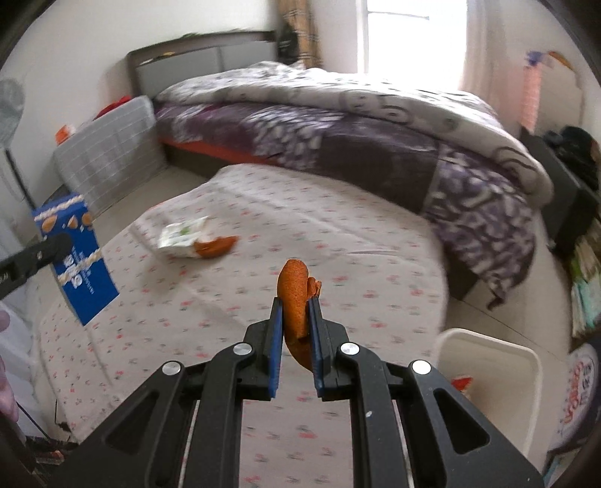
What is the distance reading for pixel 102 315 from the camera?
0.279m

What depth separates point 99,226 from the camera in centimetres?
91.9

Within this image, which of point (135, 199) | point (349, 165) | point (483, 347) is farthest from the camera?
point (135, 199)

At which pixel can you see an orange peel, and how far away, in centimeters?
(295, 296), 10.9 centimeters

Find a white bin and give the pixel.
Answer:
[496, 375]

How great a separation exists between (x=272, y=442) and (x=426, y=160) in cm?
51.2

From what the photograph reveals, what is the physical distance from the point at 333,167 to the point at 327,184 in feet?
0.223

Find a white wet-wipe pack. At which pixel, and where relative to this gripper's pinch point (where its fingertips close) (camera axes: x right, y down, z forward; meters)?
(182, 236), offset (-0.187, -0.056, 0.220)

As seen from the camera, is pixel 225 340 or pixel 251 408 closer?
pixel 251 408

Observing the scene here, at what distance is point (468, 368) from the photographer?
25.8 cm

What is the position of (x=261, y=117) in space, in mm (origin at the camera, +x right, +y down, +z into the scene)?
(-103, -397, 613)

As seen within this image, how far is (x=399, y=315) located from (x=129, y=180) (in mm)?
1467

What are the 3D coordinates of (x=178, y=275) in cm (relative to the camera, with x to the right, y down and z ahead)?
(-18.4, 4.3, 33.2)

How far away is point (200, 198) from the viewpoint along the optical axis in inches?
18.35

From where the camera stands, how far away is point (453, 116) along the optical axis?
0.384 metres

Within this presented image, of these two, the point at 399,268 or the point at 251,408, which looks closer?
the point at 251,408

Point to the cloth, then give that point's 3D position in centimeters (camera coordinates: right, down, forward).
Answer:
[188, 319], at (-14.6, 9.6, 28.1)

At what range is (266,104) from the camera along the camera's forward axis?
72.0 centimetres

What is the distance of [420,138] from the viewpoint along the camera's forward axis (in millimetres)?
435

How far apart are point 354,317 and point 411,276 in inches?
4.24

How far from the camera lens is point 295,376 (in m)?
0.227
